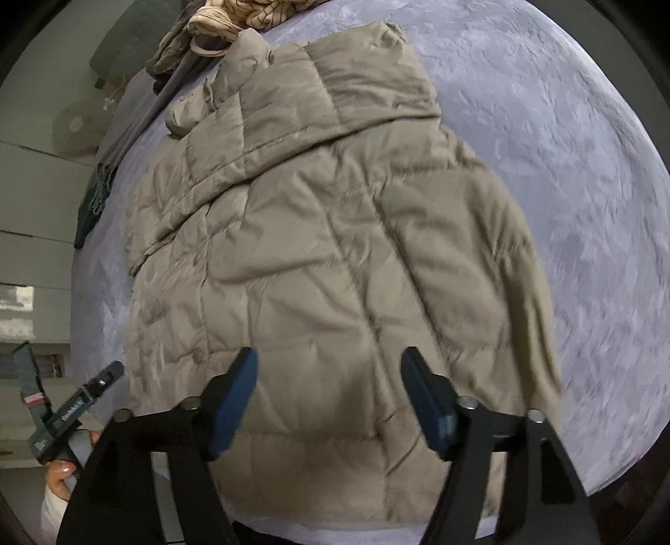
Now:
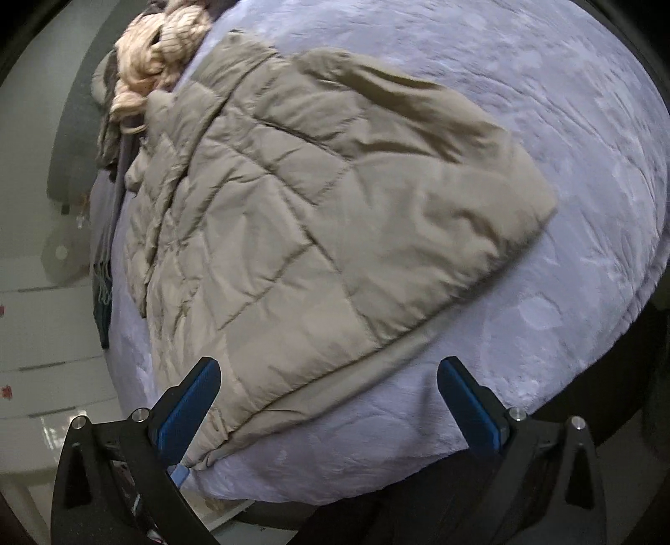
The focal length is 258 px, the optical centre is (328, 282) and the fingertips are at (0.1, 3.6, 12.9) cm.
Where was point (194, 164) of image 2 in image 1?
[263, 185]
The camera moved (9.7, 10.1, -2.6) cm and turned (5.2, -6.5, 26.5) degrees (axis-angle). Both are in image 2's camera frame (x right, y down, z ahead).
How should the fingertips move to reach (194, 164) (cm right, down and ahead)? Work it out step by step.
Match in image 1: (263, 185)
Lens distortion: too large to triangulate
Depth by eye ≈ 24.2 cm
Right of the camera ≈ -15.2 cm
Down from the camera ≈ -13.4 cm
Offset = (right, down, depth) - fingertips = (-15.2, -13.4, 24.2) - (0.1, 3.6, 12.9) = (-15.3, -17.0, 11.3) cm
Between the fingers? no
